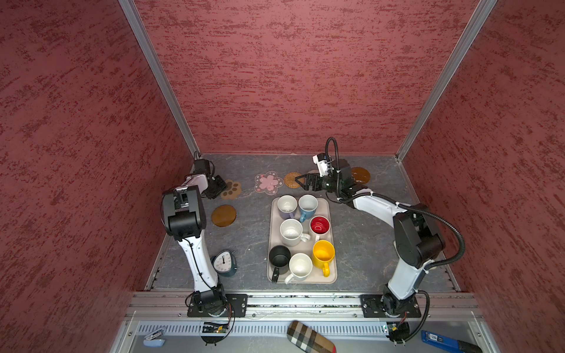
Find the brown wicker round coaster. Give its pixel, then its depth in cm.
(290, 180), 111.4 cm
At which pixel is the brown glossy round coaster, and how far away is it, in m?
(360, 174), 1.136 m
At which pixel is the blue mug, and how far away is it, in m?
(308, 204), 0.957 m
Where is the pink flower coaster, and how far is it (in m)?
(268, 183), 1.113 m
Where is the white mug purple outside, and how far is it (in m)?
(287, 204), 0.989 m
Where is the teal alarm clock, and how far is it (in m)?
(224, 262), 0.818 m
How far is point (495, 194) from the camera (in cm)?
69.1
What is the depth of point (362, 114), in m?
1.053
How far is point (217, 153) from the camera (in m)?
1.258
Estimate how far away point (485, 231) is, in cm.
72.6
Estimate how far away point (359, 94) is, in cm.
96.5
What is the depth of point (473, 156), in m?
0.775
